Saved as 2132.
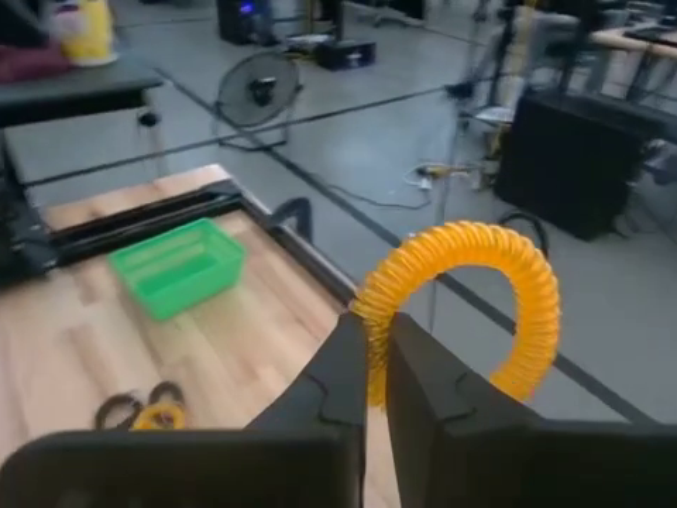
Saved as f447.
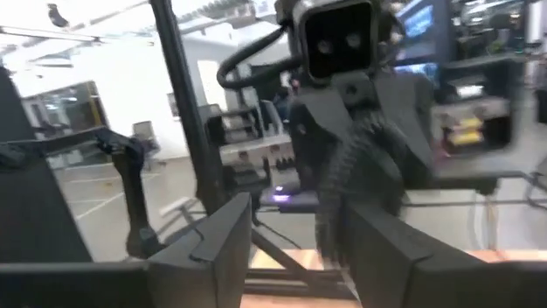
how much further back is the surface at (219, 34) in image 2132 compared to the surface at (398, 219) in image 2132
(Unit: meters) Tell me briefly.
Close to 2.89 meters.
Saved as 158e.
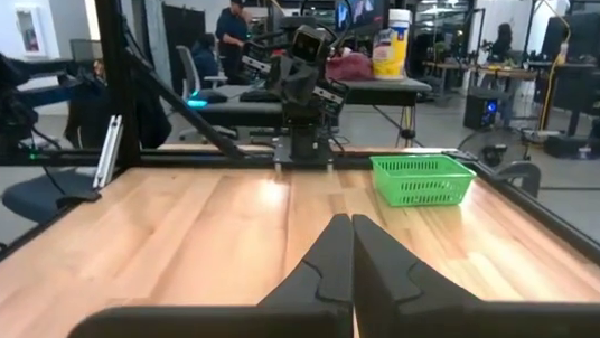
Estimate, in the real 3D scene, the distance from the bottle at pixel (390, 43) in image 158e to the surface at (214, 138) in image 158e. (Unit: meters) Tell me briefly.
It's about 0.67 meters.
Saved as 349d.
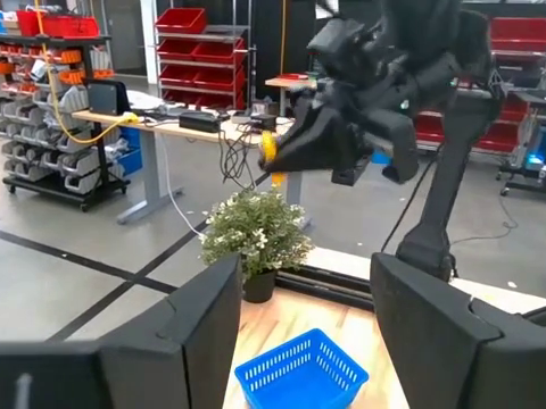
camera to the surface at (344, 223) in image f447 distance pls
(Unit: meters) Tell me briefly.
0.10 meters or so.
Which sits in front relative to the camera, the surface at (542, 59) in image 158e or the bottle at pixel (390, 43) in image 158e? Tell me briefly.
The bottle at pixel (390, 43) in image 158e is closest.
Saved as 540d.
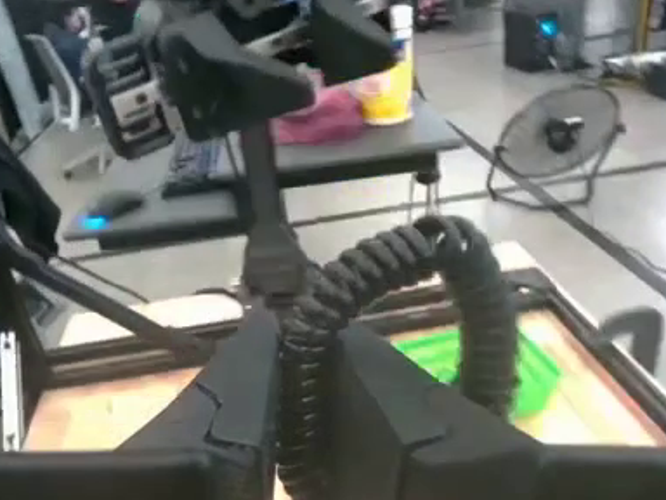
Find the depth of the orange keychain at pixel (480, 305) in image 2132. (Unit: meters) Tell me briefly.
It's roughly 1.90 meters from the lens.
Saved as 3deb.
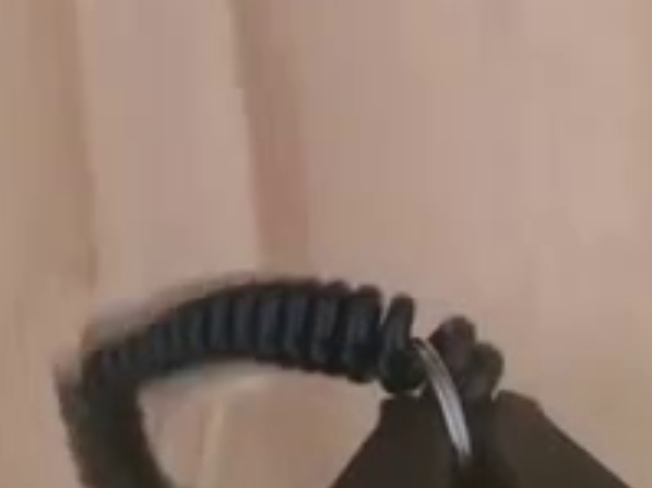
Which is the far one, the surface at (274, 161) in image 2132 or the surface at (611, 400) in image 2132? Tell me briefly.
The surface at (274, 161) in image 2132 is further away.
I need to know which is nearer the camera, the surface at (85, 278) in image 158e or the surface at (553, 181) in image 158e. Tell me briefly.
The surface at (85, 278) in image 158e sits closer.
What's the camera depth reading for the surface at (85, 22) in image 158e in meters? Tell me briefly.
The surface at (85, 22) in image 158e sits about 4.99 meters away.
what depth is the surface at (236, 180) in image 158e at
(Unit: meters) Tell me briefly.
I'd estimate 0.70 meters.
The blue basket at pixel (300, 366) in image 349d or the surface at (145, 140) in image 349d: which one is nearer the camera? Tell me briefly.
the blue basket at pixel (300, 366) in image 349d
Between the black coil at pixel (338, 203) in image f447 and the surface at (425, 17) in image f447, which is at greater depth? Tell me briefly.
It would be the surface at (425, 17) in image f447.
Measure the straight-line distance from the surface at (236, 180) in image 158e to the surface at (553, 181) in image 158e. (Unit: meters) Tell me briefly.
Roughly 3.38 meters.
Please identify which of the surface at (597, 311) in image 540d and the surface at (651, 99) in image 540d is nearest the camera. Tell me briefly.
The surface at (597, 311) in image 540d is closer to the camera.
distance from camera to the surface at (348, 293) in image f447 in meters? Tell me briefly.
Maybe 0.62 meters.
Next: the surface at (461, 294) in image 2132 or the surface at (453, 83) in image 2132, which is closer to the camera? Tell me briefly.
The surface at (461, 294) in image 2132 is nearer.
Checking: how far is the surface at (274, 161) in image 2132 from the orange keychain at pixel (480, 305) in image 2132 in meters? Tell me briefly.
Just about 1.59 meters.
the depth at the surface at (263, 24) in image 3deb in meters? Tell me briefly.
0.27 meters.
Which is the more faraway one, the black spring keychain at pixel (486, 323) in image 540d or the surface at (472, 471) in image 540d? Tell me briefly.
The black spring keychain at pixel (486, 323) in image 540d is further.
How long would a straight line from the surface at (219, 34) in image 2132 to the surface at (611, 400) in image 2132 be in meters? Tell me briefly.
About 5.33 meters.
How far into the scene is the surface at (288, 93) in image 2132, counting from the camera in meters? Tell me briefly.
Somewhere near 2.96 meters.
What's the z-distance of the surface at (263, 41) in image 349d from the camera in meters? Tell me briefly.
About 4.71 meters from the camera.
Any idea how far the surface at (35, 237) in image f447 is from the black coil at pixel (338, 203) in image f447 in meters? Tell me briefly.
approx 2.36 meters
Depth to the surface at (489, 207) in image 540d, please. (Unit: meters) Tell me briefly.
About 2.99 meters from the camera.
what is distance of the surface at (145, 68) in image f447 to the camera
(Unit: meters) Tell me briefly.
Approximately 5.32 meters.
